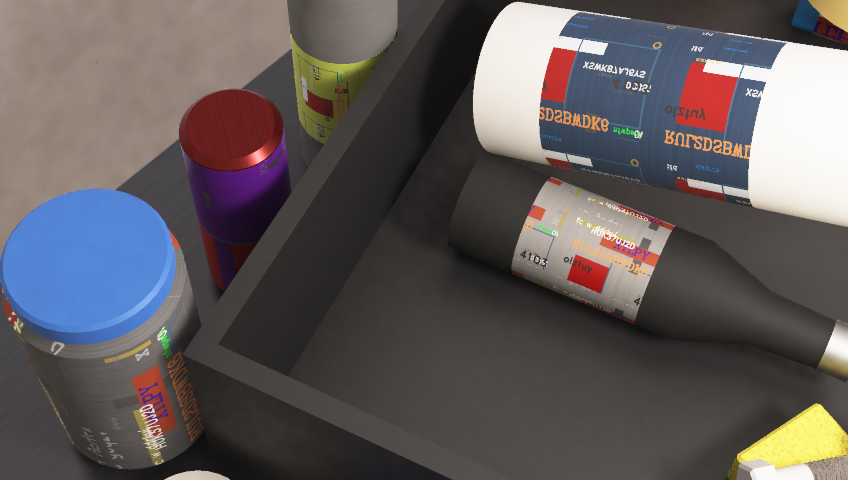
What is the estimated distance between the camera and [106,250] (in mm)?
591

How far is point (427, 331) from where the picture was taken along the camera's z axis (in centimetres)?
73.9

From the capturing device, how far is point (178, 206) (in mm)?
788

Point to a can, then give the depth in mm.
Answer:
(234, 173), 644 mm

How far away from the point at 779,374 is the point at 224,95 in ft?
1.13

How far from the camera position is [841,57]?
2.106 ft

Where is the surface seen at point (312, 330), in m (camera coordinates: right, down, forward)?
(-0.063, 0.051, 0.732)

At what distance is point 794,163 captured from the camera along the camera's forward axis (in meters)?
0.63

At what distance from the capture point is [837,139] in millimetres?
622

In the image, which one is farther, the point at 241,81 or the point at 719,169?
the point at 241,81

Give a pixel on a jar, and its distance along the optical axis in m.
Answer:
(106, 324), 0.571 m

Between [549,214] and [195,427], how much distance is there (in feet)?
0.73

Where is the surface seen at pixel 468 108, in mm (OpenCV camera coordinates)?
(29, -84, 829)

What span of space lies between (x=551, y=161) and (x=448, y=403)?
0.478ft

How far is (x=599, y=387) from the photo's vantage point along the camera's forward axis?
0.72 m

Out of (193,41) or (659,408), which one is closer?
(659,408)

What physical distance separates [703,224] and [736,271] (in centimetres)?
8.5

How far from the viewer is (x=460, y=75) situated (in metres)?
0.81

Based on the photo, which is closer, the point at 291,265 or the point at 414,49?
the point at 291,265
